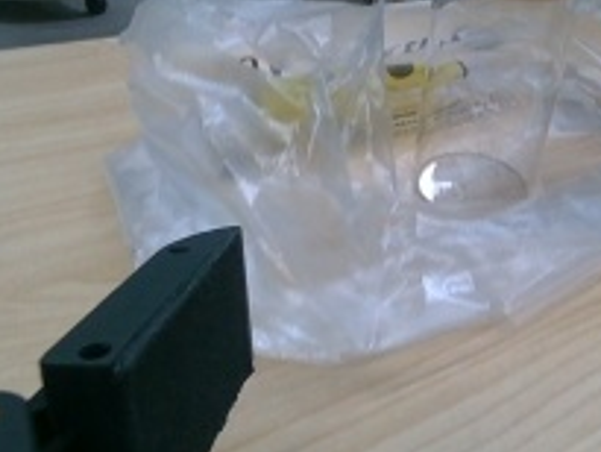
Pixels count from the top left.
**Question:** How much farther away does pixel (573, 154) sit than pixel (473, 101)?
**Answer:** ~82 mm

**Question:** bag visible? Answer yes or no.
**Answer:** yes

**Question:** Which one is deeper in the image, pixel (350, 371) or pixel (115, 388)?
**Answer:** pixel (350, 371)

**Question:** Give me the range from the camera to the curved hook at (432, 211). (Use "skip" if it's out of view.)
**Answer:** skip

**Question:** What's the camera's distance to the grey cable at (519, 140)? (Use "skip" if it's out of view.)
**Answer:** skip

